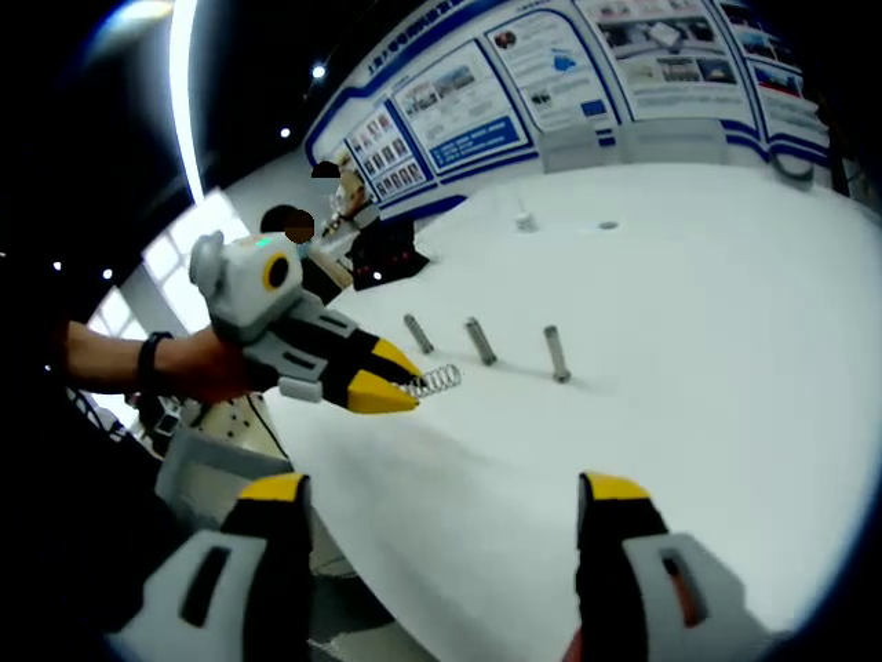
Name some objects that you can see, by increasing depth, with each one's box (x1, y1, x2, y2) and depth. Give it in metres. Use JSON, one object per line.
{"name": "metal bolt", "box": [544, 325, 572, 383], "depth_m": 0.239}
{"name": "metal bolt", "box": [466, 317, 498, 365], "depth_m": 0.280}

